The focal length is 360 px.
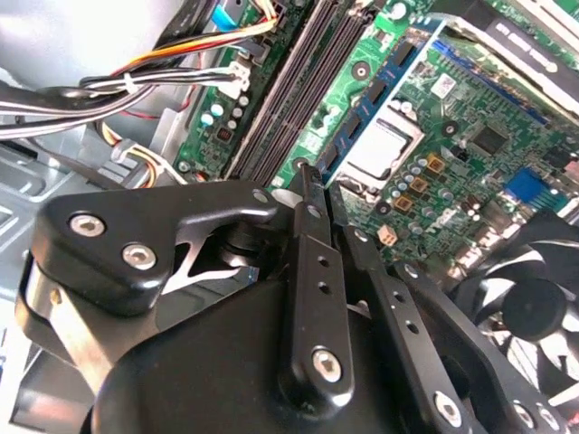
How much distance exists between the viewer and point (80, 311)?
0.227 ft

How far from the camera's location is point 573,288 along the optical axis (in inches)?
7.39

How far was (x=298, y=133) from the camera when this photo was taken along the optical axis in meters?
0.24

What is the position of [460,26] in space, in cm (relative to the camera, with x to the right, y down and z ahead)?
(7.6, -8.3, 15.6)

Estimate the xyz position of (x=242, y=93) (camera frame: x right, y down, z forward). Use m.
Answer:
(-0.029, -0.076, 0.225)

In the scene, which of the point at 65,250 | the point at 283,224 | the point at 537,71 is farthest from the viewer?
the point at 537,71

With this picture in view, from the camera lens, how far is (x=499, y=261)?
0.778ft

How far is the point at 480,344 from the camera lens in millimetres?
98

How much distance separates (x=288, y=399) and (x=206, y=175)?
0.21m

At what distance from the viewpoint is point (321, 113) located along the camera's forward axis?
0.788ft

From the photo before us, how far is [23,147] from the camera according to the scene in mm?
260

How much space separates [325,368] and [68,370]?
21.0cm

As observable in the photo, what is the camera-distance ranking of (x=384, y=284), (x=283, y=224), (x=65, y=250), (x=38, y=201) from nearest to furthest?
(x=65, y=250) → (x=384, y=284) → (x=283, y=224) → (x=38, y=201)

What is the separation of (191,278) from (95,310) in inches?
1.33

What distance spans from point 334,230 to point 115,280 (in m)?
0.08

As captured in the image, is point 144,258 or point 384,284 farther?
point 384,284

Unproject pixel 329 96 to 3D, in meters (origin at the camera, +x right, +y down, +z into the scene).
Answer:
(0.027, -0.077, 0.234)

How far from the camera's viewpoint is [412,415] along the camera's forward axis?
6.6 centimetres

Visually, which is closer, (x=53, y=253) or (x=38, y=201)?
(x=53, y=253)

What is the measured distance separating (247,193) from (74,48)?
200 mm

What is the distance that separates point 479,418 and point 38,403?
0.700 ft

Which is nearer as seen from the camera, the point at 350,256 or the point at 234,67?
the point at 350,256

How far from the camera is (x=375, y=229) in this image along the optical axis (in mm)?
289
